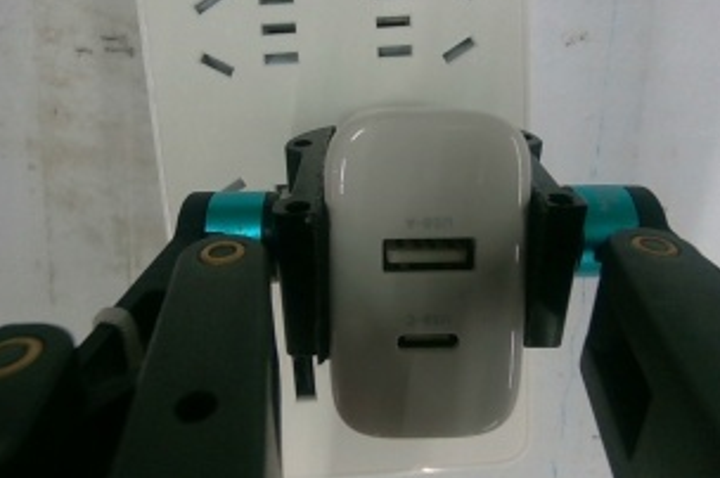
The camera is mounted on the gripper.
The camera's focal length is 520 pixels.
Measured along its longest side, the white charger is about 6.2 cm.
